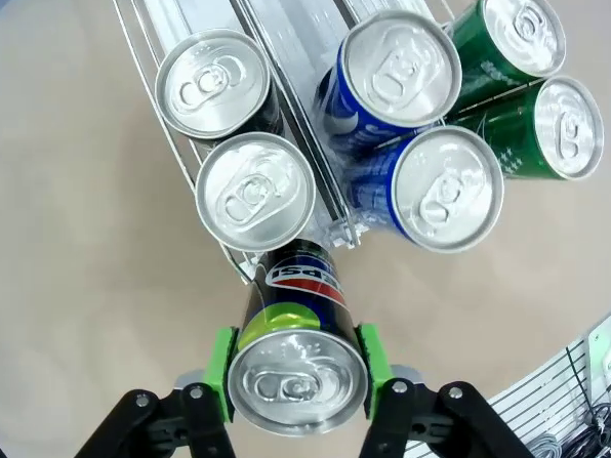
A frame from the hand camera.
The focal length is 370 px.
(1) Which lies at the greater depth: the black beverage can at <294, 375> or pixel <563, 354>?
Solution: pixel <563, 354>
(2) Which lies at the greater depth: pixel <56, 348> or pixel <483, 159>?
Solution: pixel <56, 348>
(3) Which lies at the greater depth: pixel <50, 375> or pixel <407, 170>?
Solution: pixel <50, 375>
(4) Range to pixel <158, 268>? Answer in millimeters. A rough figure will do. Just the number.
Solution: 286
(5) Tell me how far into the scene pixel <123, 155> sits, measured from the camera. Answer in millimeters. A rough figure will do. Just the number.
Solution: 272
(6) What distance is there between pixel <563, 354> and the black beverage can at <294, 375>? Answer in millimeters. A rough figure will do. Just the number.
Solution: 561
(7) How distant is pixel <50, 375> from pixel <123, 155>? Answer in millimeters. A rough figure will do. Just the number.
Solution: 241
